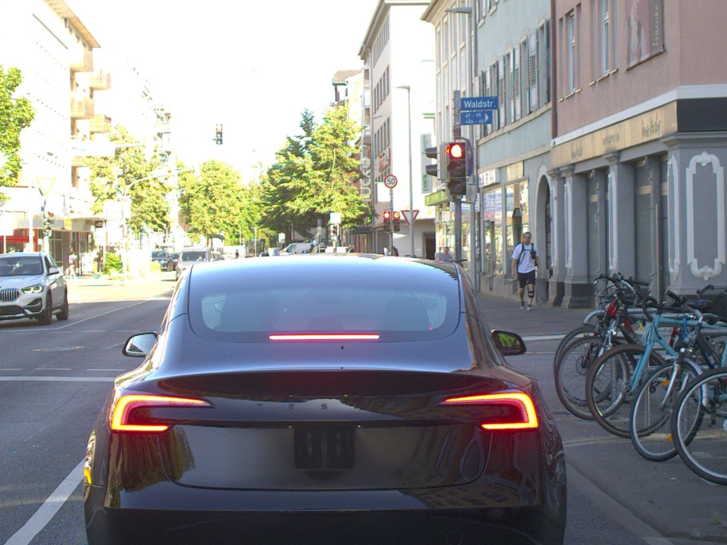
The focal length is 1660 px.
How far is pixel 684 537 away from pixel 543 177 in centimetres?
3587

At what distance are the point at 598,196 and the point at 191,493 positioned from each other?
32287 millimetres

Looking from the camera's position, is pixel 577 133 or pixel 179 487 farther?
pixel 577 133

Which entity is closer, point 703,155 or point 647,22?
point 703,155

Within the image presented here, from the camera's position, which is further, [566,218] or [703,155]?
[566,218]

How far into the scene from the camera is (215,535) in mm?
5758

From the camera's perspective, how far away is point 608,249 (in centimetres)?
3738

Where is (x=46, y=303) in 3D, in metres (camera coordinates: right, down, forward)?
(-6.59, 0.63, 34.39)

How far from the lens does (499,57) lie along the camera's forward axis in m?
53.0

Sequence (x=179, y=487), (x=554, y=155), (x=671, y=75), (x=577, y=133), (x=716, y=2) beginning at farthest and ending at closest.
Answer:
1. (x=554, y=155)
2. (x=577, y=133)
3. (x=671, y=75)
4. (x=716, y=2)
5. (x=179, y=487)

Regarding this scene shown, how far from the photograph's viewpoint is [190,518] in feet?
19.0

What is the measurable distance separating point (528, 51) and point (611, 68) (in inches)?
457

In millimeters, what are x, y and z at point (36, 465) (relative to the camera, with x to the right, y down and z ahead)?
(-2264, 1326, 11457)

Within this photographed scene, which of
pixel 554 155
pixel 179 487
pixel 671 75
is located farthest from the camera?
pixel 554 155

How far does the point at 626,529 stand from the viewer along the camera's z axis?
29.6 feet

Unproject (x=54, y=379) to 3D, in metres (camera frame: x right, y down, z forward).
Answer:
(-3.49, 1.20, 18.69)

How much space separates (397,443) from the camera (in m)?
5.71

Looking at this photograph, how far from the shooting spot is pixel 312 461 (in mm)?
5727

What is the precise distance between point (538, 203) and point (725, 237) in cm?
1892

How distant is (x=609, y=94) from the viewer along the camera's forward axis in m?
34.9

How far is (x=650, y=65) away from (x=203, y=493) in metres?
26.0

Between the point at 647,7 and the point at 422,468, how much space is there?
26.2 m

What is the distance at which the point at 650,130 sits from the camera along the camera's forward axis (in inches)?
1196
